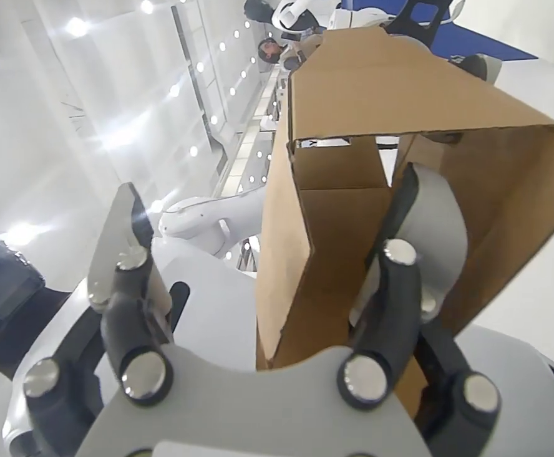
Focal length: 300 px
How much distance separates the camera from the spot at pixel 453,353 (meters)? About 0.09 m
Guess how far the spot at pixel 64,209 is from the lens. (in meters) About 3.67 m
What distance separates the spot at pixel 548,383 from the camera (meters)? About 0.36 m
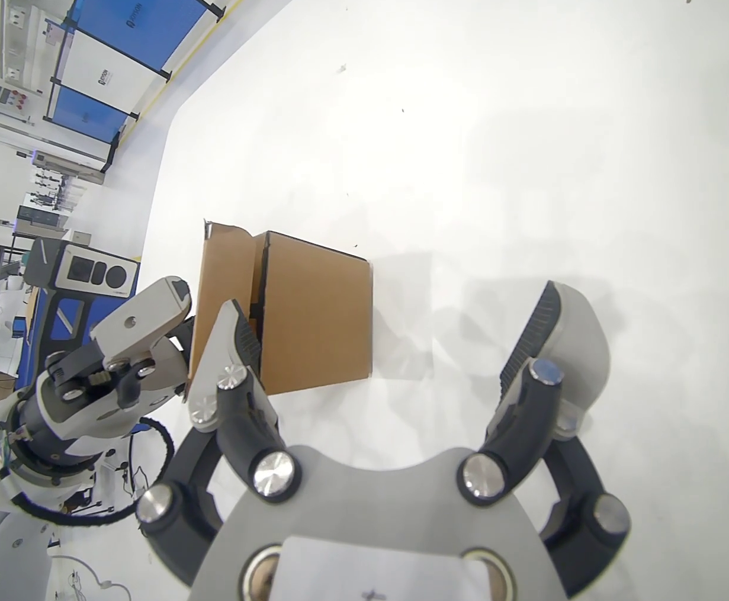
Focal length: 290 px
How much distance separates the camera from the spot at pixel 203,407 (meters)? About 0.08 m
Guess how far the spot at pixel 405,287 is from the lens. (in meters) About 0.19 m
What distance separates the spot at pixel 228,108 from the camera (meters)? About 0.41 m
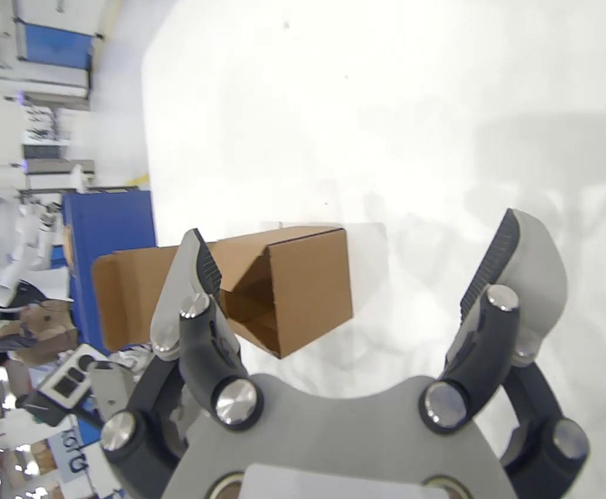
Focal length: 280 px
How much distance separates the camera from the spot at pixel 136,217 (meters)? About 1.17 m
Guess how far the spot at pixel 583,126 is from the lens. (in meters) About 0.12 m
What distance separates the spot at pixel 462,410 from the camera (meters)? About 0.06 m
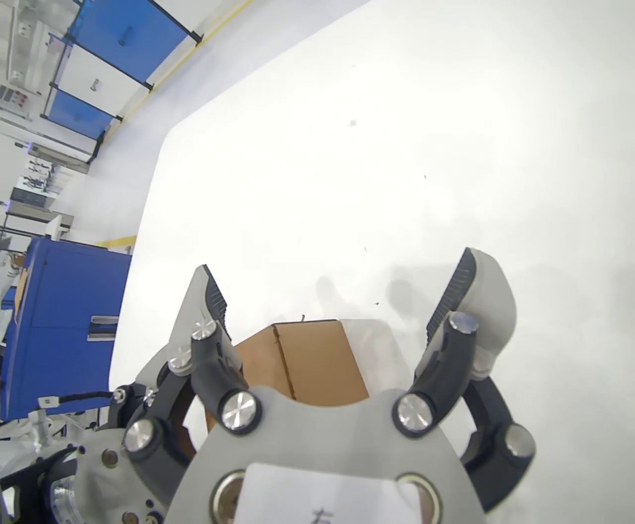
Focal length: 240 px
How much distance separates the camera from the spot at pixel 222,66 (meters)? About 2.35 m
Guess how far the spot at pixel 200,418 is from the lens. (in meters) About 0.26 m
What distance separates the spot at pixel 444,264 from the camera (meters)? About 0.17 m
